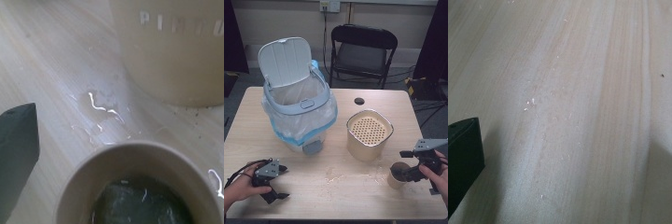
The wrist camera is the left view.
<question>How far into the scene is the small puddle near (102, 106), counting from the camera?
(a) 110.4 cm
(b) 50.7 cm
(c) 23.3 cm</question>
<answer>(c)</answer>
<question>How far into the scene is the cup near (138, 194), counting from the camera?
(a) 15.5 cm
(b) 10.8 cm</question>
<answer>(a)</answer>
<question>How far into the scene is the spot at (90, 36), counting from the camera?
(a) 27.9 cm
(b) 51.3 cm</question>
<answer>(a)</answer>
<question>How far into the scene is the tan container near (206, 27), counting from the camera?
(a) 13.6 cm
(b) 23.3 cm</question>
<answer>(a)</answer>
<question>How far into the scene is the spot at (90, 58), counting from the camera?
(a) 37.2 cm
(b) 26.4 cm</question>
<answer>(b)</answer>
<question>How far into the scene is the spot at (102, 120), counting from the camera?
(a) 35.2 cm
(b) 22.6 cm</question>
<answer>(b)</answer>
